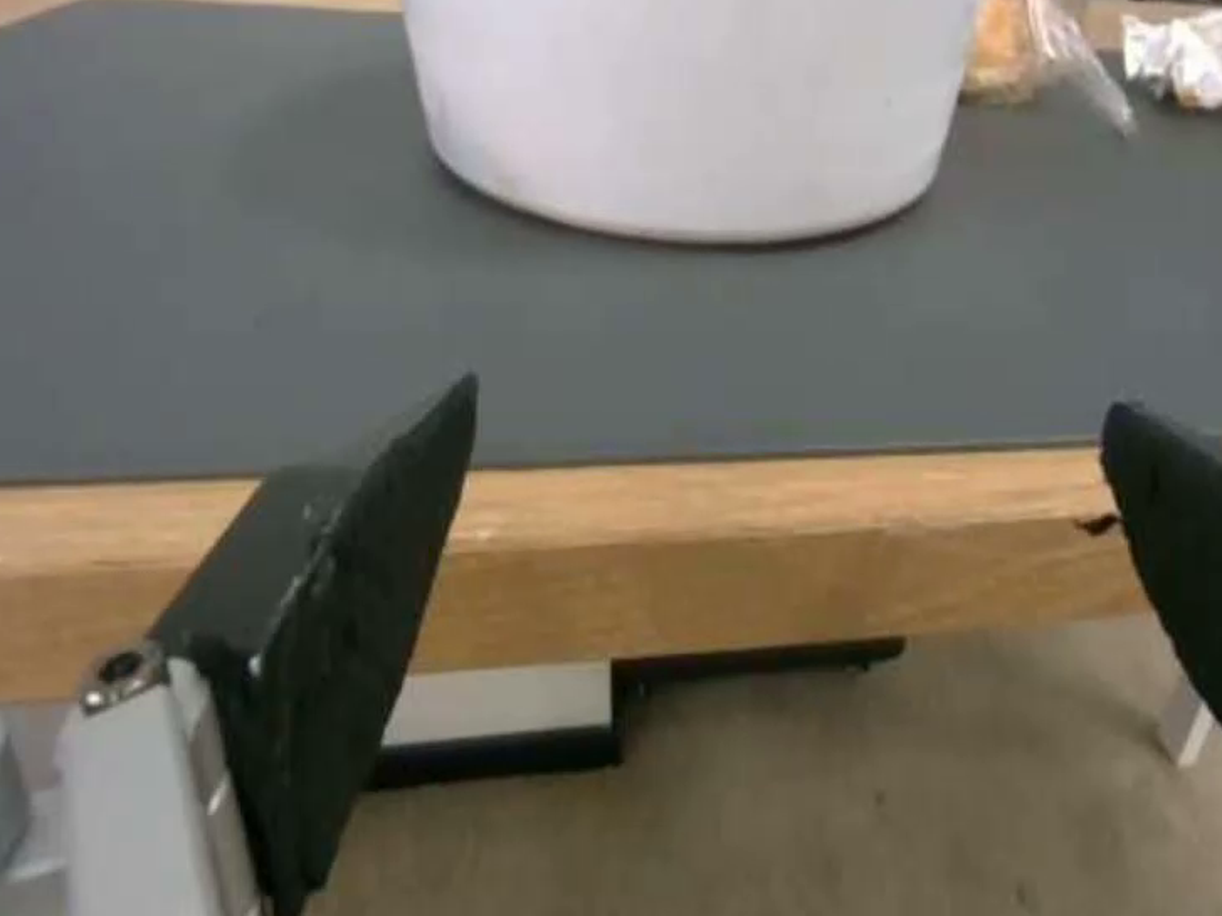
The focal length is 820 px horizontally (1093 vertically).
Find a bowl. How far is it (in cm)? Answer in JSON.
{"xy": [676, 24], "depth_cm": 20.2}
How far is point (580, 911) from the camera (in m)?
0.942
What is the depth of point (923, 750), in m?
1.146
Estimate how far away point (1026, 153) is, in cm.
33.5
